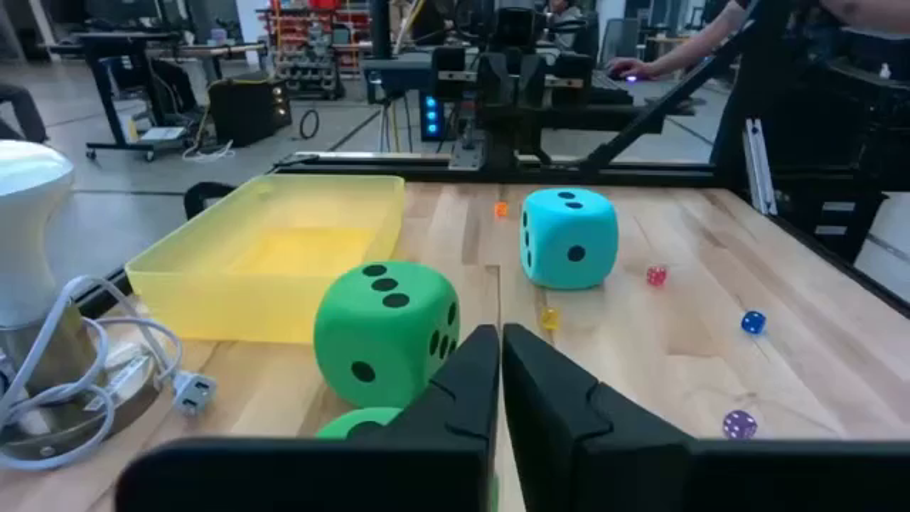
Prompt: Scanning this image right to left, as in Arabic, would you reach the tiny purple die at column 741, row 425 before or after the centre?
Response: before

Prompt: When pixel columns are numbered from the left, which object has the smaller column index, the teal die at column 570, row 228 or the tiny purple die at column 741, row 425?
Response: the teal die

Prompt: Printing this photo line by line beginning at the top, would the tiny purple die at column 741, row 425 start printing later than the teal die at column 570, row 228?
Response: yes

